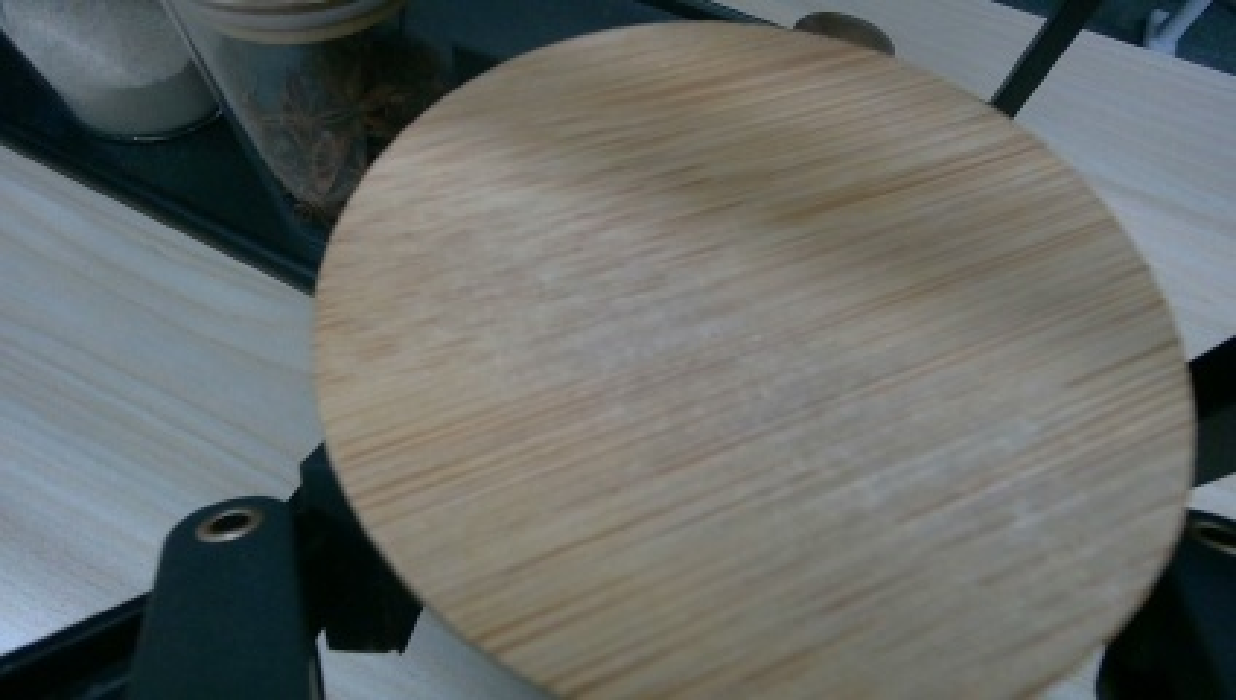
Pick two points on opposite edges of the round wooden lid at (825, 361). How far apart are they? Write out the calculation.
Actual span ≈ 8.6 cm
Endpoints: (319, 361), (1184, 361)
Apparent span = 1184 − 319 = 865 px
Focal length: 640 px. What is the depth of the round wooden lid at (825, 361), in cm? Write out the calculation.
Depth = focal length × actual span ÷ apparent span = 640 × 8.6 ÷ 865 = 6.4 cm
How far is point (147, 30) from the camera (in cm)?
19.3
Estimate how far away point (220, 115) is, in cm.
22.5
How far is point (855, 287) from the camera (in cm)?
6.6
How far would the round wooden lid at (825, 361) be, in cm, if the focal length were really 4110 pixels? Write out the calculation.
Depth = focal length × actual span ÷ apparent span = 4110 × 8.6 ÷ 865 = 40.9 cm
